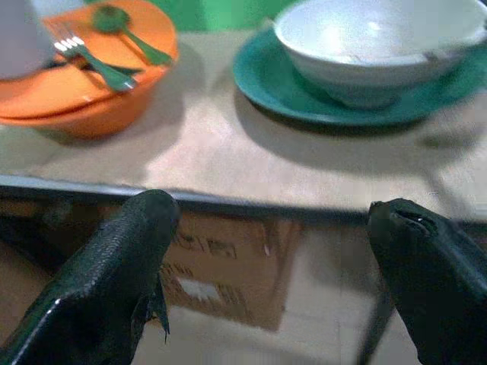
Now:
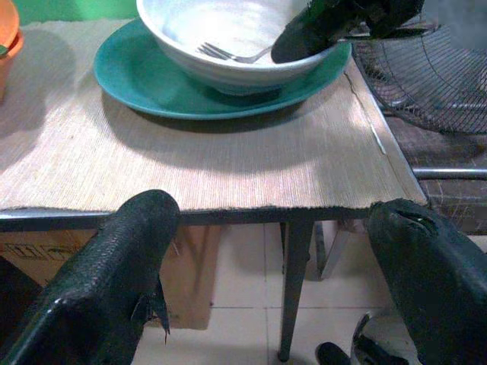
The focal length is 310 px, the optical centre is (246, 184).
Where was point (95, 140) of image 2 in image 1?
[230, 136]
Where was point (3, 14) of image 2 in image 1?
[164, 27]
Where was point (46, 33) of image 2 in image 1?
[179, 43]
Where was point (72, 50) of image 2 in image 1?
[202, 57]
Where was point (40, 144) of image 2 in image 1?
[184, 137]
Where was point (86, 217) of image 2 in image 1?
[226, 203]
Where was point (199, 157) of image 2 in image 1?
[327, 159]
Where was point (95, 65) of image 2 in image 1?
[234, 68]
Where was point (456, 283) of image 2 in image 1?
on the gripper
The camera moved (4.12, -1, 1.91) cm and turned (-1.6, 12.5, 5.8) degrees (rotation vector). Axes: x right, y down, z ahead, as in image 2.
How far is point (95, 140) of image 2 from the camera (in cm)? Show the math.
Same point in image 1: (230, 136)
Lens distortion: small
Corrected for the turn = (230, 136) rotated by (1.6, -12.5, -5.8) degrees = (155, 131)
Disparity in x = 155 - 95 = 60 px
Pixels from centre = 155 - 246 = -91 px
Depth = (focal length * move right - pixels from centre * move ahead) / disparity = (310 * 4.12 - (-91) * 1.91) / 60 = (1277.2 - (-173.81)) / 60 = 1451.01 / 60 = 24.2 cm
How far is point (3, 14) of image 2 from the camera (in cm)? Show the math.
Same point in image 1: (164, 27)
Lens distortion: small
Corrected for the turn = (164, 27) rotated by (1.6, -12.5, -5.8) degrees = (66, 14)
Disparity in x = 66 - 3 = 63 px
Pixels from centre = 66 - 246 = -180 px
Depth = (focal length * move right - pixels from centre * move ahead) / disparity = (310 * 4.12 - (-180) * 1.91) / 63 = (1277.2 - (-343.8)) / 63 = 1621 / 63 = 25.7 cm
